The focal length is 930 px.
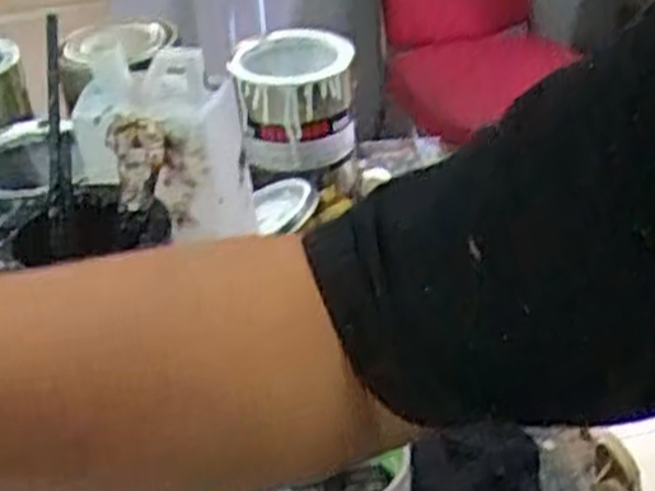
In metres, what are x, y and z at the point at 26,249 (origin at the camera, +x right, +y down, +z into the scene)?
(-0.189, 0.003, 0.577)

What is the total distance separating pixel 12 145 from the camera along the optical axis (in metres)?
0.68

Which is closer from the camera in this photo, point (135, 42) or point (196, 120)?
point (196, 120)

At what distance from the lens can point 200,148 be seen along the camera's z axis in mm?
574

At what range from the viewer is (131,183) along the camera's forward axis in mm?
565

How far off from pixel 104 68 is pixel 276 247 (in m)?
0.30

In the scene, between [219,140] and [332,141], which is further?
[332,141]

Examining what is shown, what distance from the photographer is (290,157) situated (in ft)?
2.63

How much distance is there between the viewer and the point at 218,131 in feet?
1.91

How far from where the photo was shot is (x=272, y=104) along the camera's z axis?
801 millimetres

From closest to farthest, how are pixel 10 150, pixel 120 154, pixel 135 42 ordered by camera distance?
pixel 120 154 < pixel 10 150 < pixel 135 42

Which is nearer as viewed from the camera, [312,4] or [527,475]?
[527,475]

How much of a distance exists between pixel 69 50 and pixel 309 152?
22.2 cm

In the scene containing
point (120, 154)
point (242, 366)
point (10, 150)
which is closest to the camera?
point (242, 366)

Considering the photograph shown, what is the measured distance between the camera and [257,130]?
0.80 m

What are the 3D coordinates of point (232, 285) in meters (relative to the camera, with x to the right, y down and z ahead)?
(-0.033, 0.014, 0.317)

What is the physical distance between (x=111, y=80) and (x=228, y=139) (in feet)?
0.28

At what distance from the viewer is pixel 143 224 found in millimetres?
582

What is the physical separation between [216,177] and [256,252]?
0.905ft

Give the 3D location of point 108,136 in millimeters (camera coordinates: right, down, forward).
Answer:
(-130, -65, 548)

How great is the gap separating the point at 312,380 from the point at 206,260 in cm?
5.5

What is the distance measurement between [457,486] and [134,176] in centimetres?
26.9

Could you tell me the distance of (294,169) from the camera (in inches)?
31.51
